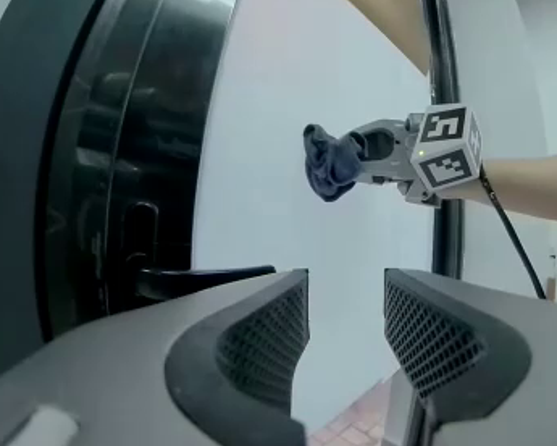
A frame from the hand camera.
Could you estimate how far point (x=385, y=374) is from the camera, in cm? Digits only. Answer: 54.5
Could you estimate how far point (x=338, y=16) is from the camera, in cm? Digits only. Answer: 32.3
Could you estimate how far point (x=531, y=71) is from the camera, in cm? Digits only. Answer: 41.1
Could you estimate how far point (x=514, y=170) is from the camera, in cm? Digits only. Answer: 22.0
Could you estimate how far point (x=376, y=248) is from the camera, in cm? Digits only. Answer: 46.2
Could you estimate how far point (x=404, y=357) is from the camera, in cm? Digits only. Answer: 10.5
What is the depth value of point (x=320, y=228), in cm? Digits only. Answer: 36.5
